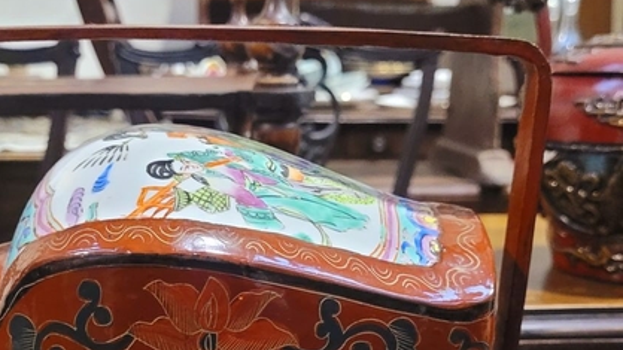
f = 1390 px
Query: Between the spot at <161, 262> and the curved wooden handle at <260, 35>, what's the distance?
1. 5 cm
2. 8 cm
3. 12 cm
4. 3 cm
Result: 3.
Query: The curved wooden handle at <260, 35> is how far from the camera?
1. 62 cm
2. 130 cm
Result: 1.
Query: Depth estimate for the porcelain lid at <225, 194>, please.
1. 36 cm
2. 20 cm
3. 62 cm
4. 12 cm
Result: 3.
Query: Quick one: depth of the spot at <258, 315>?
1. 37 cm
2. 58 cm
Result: 2.
